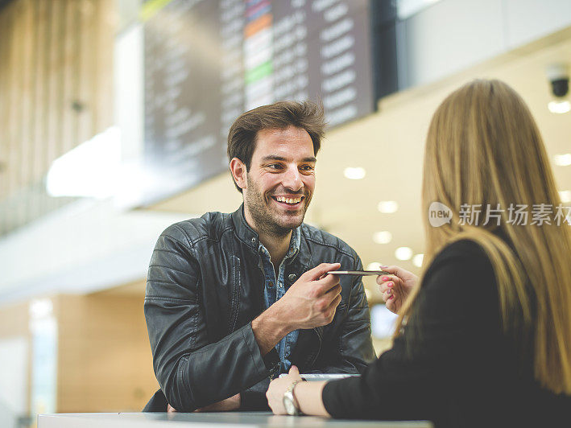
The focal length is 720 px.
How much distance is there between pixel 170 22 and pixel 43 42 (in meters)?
6.42

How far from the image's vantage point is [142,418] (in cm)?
127

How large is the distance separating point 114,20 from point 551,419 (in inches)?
364

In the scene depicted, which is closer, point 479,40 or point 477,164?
point 477,164

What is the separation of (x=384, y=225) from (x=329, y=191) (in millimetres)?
1641

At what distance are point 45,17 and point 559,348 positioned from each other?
11527mm

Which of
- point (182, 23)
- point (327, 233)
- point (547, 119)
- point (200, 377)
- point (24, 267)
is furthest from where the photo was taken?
point (24, 267)

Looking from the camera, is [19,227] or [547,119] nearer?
[547,119]

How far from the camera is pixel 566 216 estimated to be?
1.22m

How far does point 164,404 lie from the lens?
1.68m

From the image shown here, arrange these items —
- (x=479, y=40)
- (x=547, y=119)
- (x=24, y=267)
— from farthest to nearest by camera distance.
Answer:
(x=24, y=267) → (x=547, y=119) → (x=479, y=40)

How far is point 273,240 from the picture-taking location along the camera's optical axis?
5.75 feet

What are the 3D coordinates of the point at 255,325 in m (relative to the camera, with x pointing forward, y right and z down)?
(1.45, -0.06, 0.22)

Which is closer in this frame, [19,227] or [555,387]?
[555,387]

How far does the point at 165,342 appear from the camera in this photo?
1558mm

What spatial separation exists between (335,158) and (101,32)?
6.05 metres

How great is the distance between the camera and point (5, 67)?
41.0 feet

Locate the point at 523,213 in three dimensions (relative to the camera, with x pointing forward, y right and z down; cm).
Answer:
(117, 39, 0)

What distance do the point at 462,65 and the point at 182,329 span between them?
249 centimetres

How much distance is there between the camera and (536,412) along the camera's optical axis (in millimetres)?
1112

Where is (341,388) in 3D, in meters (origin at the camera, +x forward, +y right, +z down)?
(1.18, 0.09, 0.29)

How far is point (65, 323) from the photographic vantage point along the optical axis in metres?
9.61

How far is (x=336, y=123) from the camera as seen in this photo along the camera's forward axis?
3.89 metres
